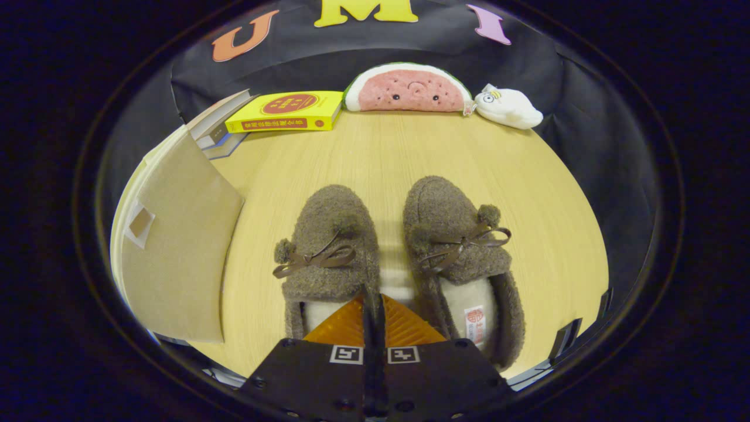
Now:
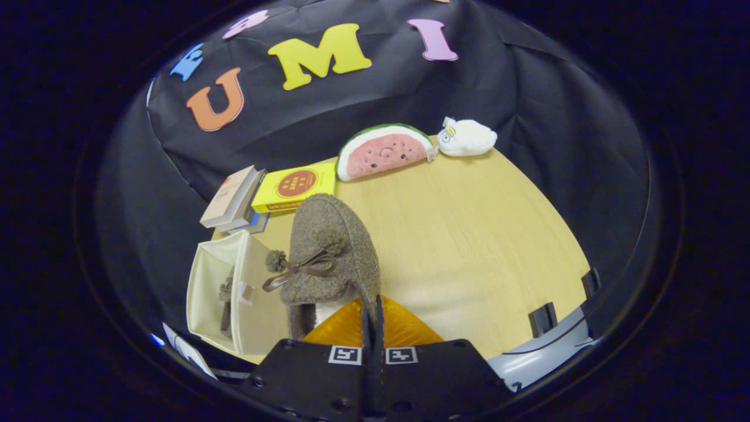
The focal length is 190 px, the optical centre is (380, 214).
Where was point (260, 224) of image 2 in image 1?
[228, 146]
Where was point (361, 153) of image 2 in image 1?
[384, 79]
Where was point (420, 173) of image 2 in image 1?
[450, 125]
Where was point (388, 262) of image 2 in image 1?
[391, 218]
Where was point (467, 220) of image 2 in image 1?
[509, 187]
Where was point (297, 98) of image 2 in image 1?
[324, 35]
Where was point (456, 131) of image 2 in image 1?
[502, 95]
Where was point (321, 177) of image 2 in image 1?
[322, 100]
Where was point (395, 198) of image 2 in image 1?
[415, 139]
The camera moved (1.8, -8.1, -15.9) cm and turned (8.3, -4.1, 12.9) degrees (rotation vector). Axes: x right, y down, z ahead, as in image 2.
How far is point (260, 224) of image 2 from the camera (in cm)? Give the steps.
In image 1: (228, 146)
Lens distortion: too large to triangulate
Depth by eye ≈ 51.1 cm
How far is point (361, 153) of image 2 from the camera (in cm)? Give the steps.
In image 1: (384, 79)
Lens distortion: too large to triangulate
Depth by eye ≈ 51.4 cm
